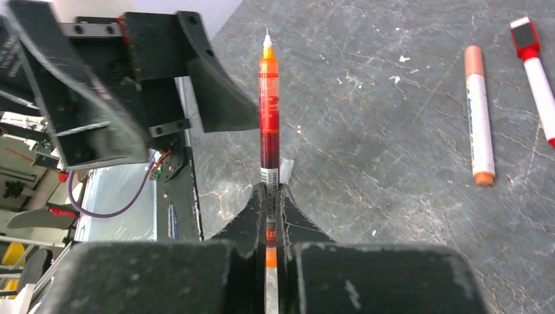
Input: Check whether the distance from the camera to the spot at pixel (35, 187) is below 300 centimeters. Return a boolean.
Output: False
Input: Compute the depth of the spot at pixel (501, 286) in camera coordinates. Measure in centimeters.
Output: 18.0 centimeters from the camera.
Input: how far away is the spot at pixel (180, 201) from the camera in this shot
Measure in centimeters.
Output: The depth is 50.1 centimeters.
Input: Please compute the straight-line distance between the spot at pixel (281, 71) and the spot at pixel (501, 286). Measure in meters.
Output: The distance is about 0.367 meters.
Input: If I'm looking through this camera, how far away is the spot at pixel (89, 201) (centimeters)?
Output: 90.2 centimeters.
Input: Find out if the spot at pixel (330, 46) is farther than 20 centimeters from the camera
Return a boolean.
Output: True
